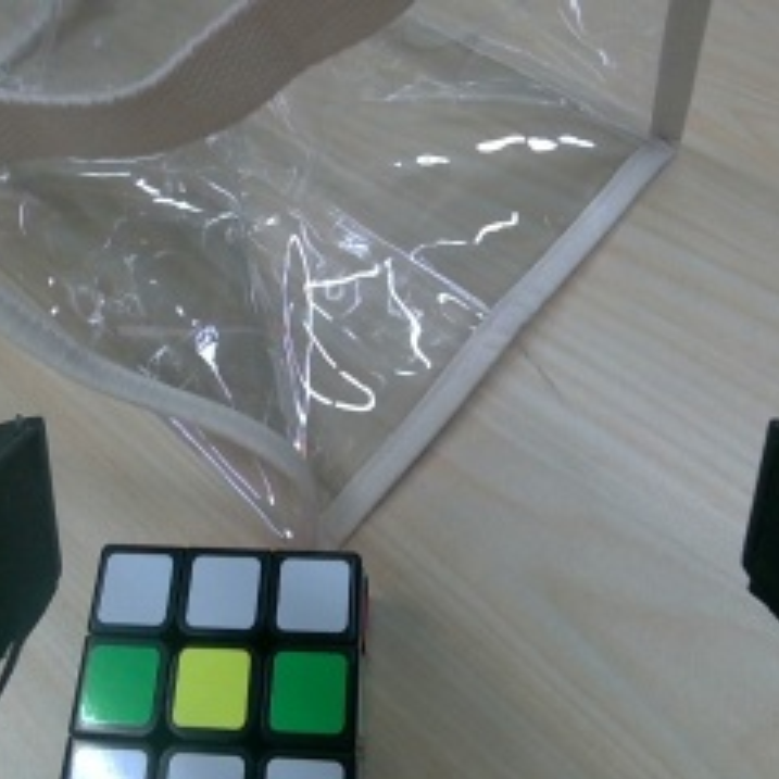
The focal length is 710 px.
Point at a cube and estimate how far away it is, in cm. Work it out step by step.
Location: (216, 676)
Endpoints: (82, 662), (359, 671)
Span in pixels = √((359 - 82)² + (671 - 662)²) = 277 px
Real span ≈ 5.5 cm
Distance = focal length × real span / span in pixels = 710 × 5.5 / 277 = 14.1 cm
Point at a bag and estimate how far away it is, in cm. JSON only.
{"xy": [294, 242], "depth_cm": 25.0}
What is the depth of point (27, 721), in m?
0.191
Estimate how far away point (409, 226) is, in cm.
25.0
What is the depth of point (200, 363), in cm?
23.3
